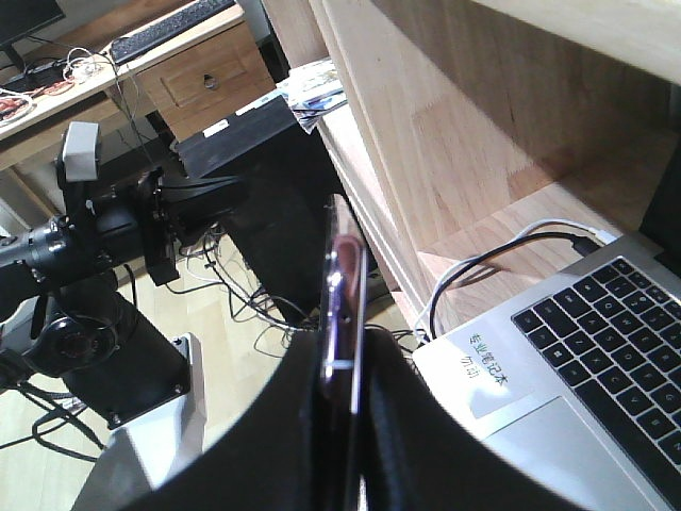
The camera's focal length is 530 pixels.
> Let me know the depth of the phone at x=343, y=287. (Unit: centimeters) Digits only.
10.6
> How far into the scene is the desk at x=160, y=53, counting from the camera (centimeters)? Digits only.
169.1
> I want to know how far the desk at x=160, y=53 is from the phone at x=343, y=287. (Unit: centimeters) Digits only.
178.8
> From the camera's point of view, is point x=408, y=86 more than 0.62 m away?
Nope
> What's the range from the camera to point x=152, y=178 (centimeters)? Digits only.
49.7
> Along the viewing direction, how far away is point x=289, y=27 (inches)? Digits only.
38.6
